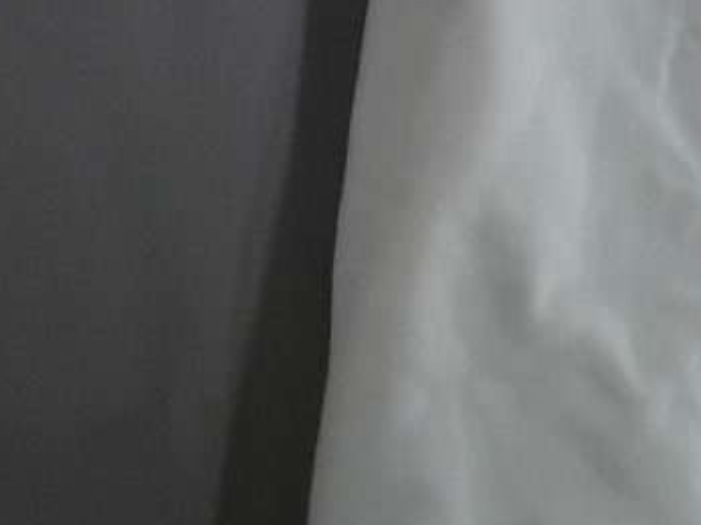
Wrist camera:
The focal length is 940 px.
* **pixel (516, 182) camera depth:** 0.168 metres.
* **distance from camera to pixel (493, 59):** 0.166 metres.
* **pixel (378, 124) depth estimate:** 0.166 metres.
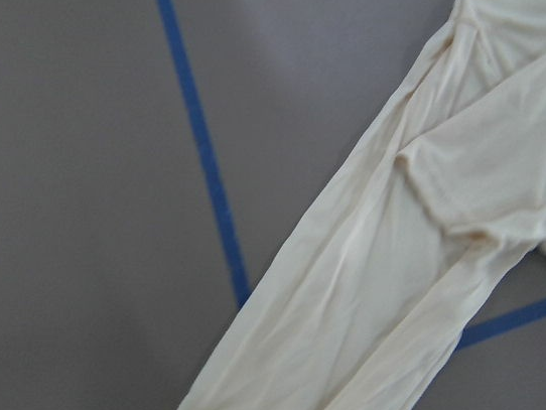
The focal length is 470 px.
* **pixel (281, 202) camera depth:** 0.297 metres.
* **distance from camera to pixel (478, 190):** 0.306 metres.
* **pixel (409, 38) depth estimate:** 0.337 metres.
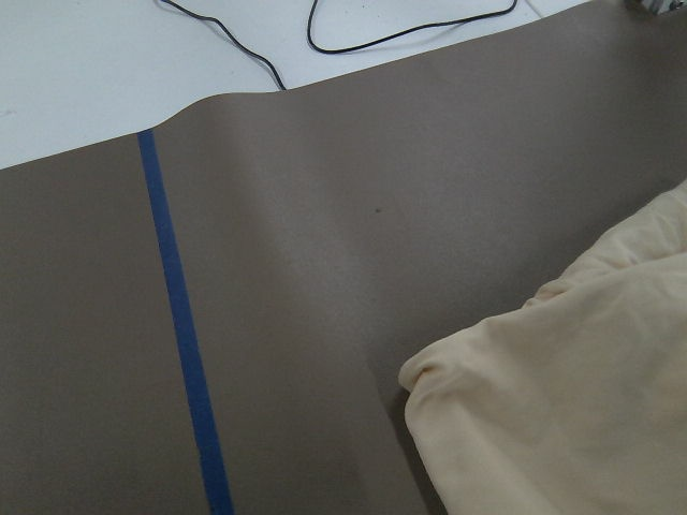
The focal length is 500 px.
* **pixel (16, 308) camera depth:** 0.266 metres.
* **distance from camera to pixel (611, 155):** 0.301 metres.
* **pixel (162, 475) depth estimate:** 0.221 metres.
